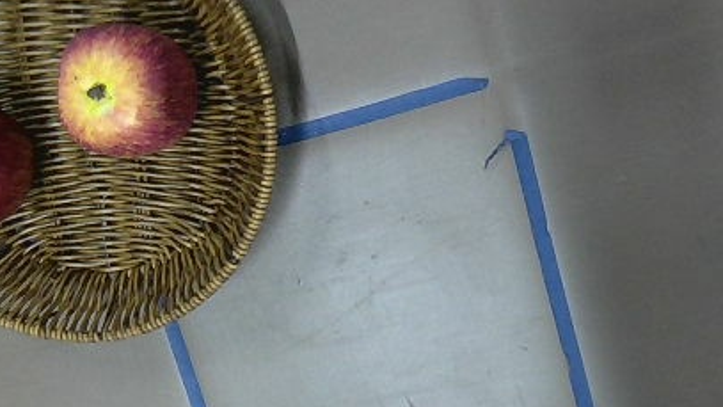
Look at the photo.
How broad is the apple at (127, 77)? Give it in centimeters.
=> 6.8 cm.
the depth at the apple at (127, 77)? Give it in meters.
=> 0.416 m.
